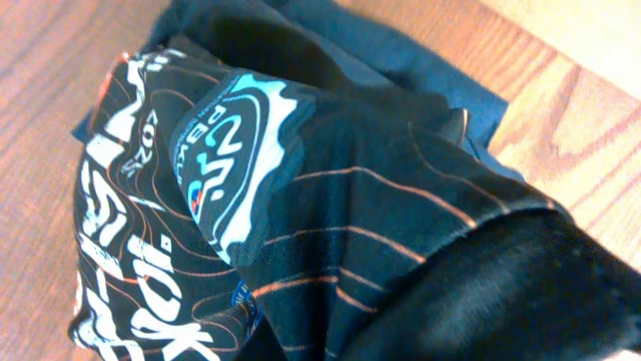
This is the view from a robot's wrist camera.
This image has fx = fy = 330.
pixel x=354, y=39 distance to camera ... 0.24 metres
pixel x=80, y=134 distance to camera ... 0.27 metres
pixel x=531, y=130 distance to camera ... 0.28 metres
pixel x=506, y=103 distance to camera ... 0.25 metres
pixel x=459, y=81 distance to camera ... 0.24 metres
